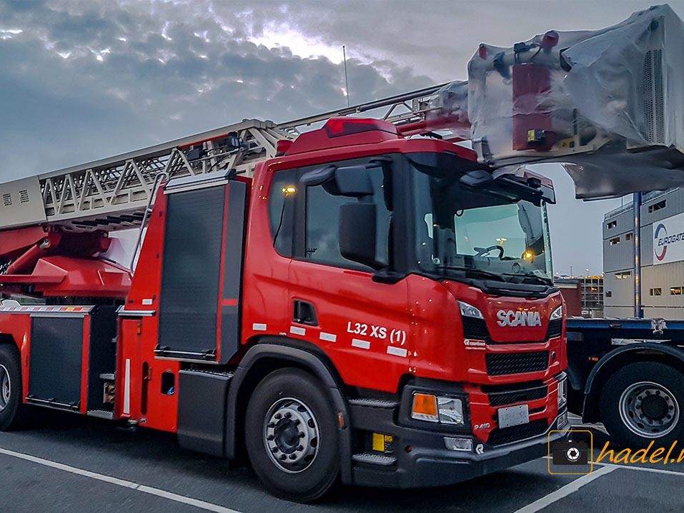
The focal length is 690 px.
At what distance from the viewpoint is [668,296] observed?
35.5 m

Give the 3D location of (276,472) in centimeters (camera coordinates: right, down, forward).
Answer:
(-51, 171, 544)

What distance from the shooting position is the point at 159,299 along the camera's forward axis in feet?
21.8

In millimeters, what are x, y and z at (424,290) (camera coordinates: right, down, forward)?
(577, 240, 4878)

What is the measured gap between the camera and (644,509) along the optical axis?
210 inches

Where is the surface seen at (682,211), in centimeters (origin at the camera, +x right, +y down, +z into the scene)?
(1635, -216, 3380)

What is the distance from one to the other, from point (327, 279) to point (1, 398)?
578cm

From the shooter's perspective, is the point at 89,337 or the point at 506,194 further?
the point at 89,337

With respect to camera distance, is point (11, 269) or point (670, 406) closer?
point (670, 406)

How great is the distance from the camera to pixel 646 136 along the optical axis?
15.9ft

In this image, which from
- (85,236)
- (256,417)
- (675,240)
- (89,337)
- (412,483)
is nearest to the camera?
(412,483)

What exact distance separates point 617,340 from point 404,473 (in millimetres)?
3984

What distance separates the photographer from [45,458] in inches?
275

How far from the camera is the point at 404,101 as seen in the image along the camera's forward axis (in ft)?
22.3

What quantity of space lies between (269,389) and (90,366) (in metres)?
2.72

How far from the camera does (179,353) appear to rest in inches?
249

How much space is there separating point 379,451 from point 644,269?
123 feet

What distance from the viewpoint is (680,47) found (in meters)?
5.18

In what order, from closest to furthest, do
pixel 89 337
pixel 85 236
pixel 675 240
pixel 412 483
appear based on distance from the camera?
pixel 412 483 < pixel 89 337 < pixel 85 236 < pixel 675 240

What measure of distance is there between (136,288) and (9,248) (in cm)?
393

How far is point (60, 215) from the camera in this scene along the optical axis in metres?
9.08

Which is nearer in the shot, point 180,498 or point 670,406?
point 180,498

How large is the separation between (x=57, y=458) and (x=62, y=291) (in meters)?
2.41
